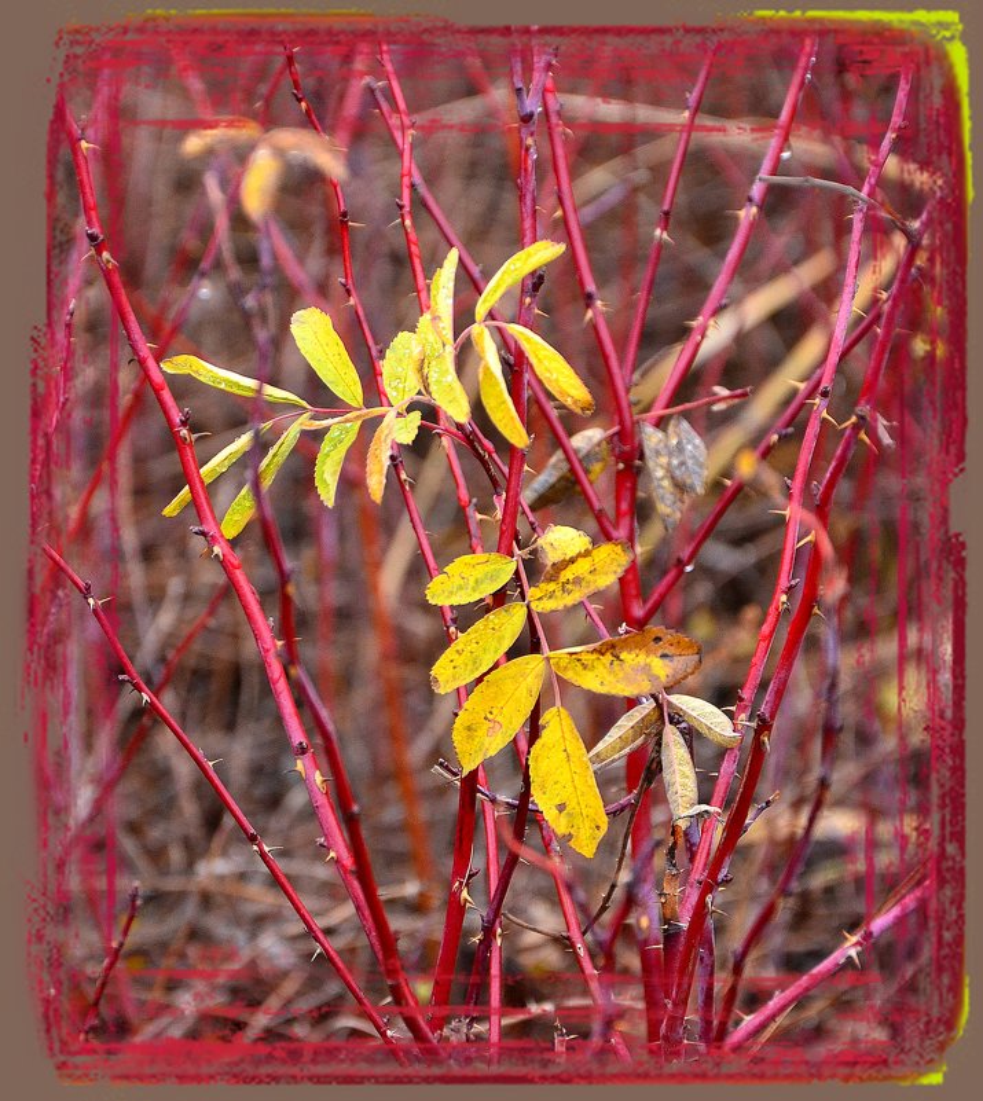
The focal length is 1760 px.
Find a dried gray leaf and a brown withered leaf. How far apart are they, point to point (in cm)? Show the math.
Dried gray leaf: pixel (661, 476), depth ≈ 44.4 cm
Brown withered leaf: pixel (561, 472), depth ≈ 45.9 cm
Difference across the image ≈ 2.5 cm
Depth difference = 45.9 - 44.4 = 1.5 cm
Distance = √(difference across the image² + depth difference²) = √(2.5² + 1.5²) = 2.9 cm
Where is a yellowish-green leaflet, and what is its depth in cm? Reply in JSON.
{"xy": [567, 782], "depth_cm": 39.8}
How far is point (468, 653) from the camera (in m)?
0.40
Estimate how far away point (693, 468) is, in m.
0.45
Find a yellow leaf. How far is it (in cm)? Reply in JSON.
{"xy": [630, 663], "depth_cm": 39.9}
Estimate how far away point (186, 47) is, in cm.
49.9
